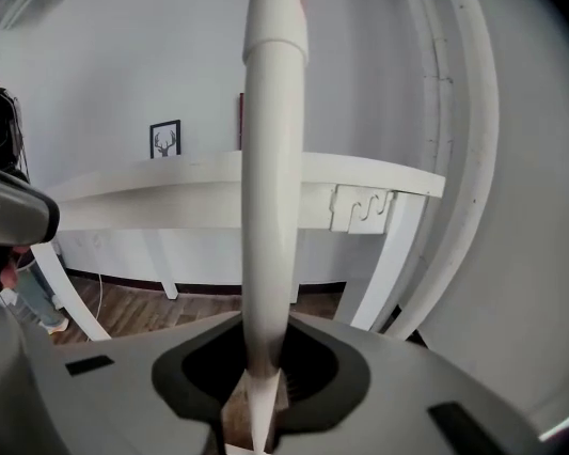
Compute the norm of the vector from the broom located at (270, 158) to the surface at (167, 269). 100.0 cm
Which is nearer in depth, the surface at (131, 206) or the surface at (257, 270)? The surface at (257, 270)
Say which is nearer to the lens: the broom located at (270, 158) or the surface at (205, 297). The broom located at (270, 158)
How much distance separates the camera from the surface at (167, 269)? 75.7 cm
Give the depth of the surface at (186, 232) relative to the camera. 71.5 cm
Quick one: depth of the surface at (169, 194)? 13.0 cm
